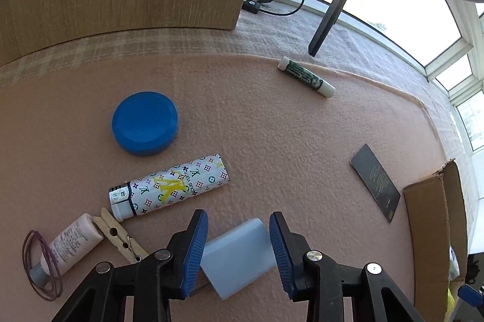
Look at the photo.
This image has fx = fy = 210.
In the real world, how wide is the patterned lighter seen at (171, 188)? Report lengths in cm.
2.2 cm
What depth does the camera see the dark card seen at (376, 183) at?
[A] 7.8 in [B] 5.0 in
A
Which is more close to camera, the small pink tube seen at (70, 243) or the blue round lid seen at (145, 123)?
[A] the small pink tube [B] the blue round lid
A
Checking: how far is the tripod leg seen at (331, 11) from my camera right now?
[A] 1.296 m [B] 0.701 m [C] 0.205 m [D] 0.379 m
C
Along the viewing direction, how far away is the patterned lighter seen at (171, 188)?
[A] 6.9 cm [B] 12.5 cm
B
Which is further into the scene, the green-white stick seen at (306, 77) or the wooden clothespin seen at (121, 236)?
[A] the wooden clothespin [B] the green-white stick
B
